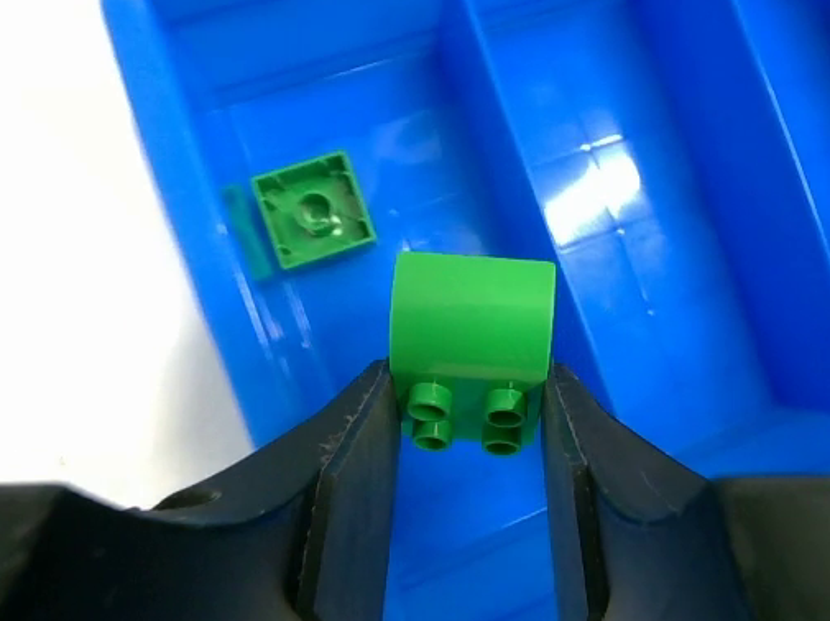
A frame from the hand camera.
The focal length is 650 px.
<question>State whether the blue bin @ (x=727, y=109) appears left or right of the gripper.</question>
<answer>Right</answer>
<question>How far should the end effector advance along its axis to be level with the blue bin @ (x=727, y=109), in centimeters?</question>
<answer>11.1 centimeters</answer>
